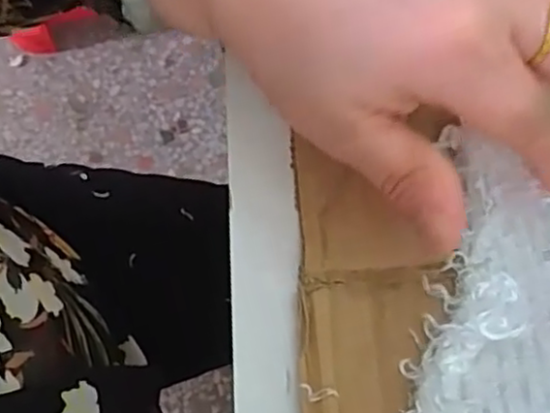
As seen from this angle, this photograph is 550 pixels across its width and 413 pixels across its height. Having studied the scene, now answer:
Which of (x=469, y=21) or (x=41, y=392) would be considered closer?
(x=469, y=21)

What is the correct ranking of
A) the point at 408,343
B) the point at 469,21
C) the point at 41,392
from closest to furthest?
the point at 469,21 → the point at 408,343 → the point at 41,392

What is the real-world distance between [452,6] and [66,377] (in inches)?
8.22

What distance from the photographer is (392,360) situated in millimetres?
237

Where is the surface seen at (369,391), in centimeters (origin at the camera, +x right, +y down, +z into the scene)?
(3.2, 6.4, 23.4)

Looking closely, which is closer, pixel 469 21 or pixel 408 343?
pixel 469 21

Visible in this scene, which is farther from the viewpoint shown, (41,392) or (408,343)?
(41,392)

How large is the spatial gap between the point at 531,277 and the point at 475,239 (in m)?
0.02

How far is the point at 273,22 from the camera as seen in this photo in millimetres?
220

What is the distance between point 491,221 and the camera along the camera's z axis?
0.25m

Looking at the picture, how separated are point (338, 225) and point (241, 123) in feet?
0.18

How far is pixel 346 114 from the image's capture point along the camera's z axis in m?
0.22

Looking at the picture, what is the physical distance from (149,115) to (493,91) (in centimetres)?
97.9

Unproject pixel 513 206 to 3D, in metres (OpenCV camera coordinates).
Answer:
(0.084, 0.001, 0.248)

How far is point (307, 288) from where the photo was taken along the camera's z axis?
245 millimetres

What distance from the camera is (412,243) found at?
0.25m

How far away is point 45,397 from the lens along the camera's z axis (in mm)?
274

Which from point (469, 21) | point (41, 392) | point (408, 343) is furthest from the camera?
point (41, 392)

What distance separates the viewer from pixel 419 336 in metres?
0.24

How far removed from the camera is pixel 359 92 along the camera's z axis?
21.5cm

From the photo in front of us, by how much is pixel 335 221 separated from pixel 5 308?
0.14m

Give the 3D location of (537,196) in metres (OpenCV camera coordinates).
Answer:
(0.093, -0.003, 0.249)

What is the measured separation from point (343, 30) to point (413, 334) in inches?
4.10
